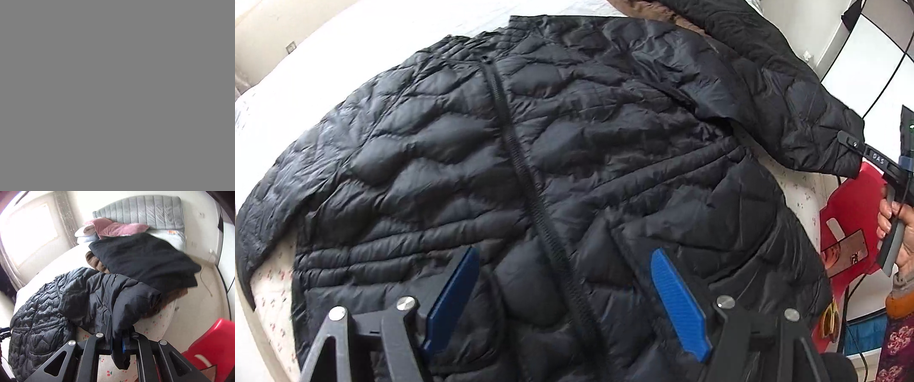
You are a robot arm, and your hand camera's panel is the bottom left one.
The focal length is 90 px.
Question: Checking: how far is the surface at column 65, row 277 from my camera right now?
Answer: Maybe 43.1 cm.

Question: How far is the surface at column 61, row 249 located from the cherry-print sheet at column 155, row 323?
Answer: Approximately 278.4 cm.

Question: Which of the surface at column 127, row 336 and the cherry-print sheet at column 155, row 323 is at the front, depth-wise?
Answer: Should be the surface at column 127, row 336.

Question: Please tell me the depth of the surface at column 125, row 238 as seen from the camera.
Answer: The depth is 46.9 cm.

